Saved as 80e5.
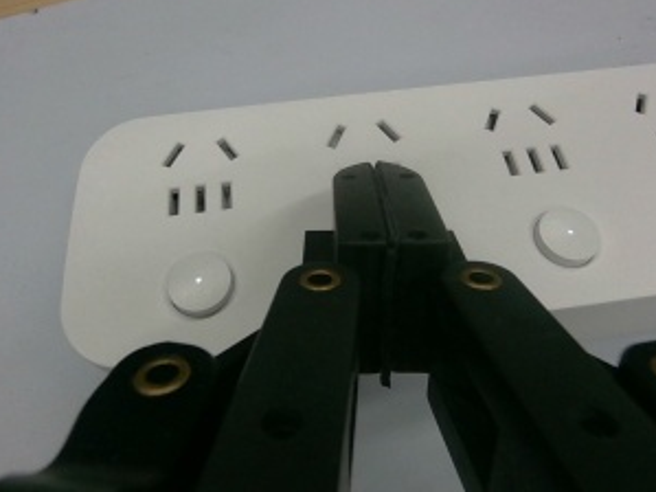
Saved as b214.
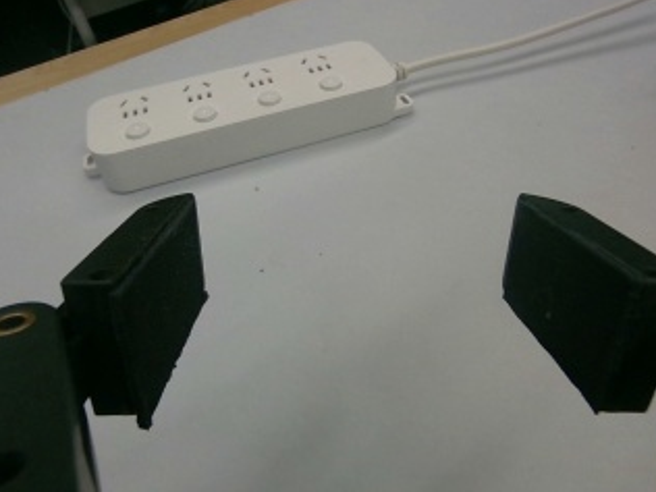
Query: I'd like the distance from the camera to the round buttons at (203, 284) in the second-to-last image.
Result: Close to 4.0 inches.
